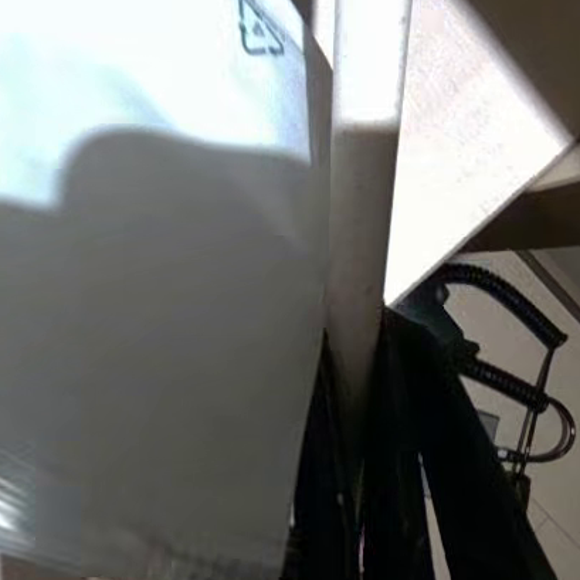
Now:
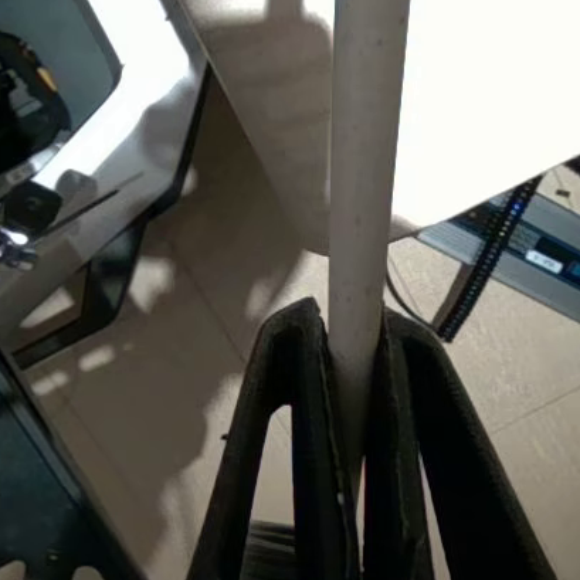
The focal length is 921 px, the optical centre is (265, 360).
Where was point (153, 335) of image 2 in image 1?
out of view
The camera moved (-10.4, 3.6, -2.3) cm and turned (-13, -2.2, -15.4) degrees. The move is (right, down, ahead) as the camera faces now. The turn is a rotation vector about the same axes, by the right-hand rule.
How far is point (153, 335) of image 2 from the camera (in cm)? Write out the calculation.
In image 1: out of view, so can't triangulate
Estimated depth ≈ 107.7 cm
